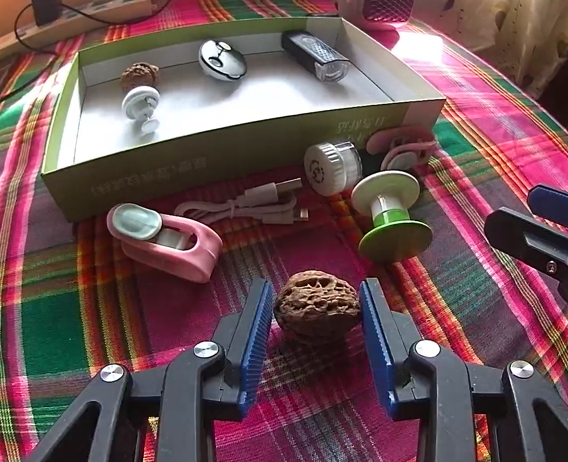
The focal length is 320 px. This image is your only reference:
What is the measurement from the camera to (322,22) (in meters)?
0.248

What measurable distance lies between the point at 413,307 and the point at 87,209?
0.161 metres

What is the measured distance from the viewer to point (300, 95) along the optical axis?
21.9cm

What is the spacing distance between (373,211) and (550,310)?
12.5cm

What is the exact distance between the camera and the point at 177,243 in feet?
0.401

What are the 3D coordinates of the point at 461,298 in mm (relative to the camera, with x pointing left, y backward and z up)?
(-86, -137, -35)

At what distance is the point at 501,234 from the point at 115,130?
223 millimetres

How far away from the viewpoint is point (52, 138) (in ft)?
0.417

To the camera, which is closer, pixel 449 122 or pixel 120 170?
pixel 120 170

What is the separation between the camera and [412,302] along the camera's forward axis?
0.135 m

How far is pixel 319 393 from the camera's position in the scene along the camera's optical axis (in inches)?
4.36

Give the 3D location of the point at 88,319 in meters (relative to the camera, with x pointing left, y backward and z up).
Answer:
(0.085, -0.117, -0.039)

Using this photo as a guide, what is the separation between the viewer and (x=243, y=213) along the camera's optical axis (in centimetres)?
14.8

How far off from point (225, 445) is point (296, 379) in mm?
38

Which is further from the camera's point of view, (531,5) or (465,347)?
(531,5)

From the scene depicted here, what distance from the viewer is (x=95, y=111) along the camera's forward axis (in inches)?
7.50

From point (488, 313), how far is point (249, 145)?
146mm

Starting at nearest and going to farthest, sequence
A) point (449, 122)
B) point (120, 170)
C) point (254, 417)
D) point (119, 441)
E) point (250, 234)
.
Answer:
point (119, 441) → point (254, 417) → point (120, 170) → point (250, 234) → point (449, 122)

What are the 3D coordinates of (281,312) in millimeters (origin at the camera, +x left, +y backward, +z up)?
(1, -111, -29)

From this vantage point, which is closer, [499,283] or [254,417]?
[254,417]

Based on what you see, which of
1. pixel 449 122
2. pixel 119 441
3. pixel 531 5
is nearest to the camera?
pixel 119 441

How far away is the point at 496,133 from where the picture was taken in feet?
0.749

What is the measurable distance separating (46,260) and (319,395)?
141 mm
